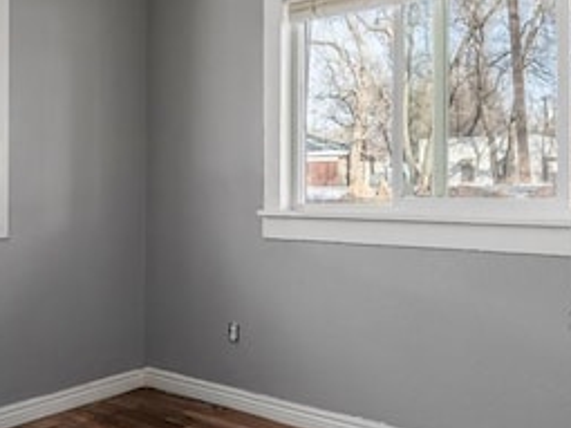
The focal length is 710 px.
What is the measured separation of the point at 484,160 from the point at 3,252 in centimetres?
215

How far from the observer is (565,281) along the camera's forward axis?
2612mm

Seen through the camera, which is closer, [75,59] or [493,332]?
[493,332]

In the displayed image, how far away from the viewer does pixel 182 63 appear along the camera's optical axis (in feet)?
12.1

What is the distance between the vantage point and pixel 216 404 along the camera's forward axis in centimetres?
362

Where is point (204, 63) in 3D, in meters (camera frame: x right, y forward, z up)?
(-0.43, 3.61, 0.79)

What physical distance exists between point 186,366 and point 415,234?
1.52m

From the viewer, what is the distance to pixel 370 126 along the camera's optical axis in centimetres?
318

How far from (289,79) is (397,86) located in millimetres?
559

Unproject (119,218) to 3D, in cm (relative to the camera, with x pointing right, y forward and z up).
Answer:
(-90, 377, -2)

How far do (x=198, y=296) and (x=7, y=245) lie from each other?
1006mm

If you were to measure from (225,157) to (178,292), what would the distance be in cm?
79

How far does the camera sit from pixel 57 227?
344 cm

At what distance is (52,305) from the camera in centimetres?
343

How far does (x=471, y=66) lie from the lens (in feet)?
9.46

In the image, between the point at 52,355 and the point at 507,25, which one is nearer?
the point at 507,25

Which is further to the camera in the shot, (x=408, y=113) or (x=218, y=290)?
(x=218, y=290)

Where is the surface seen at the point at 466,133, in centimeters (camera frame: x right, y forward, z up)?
(73, 291, 34)

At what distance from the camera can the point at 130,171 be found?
150 inches

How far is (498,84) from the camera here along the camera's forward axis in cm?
282

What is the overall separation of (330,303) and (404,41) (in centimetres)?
120
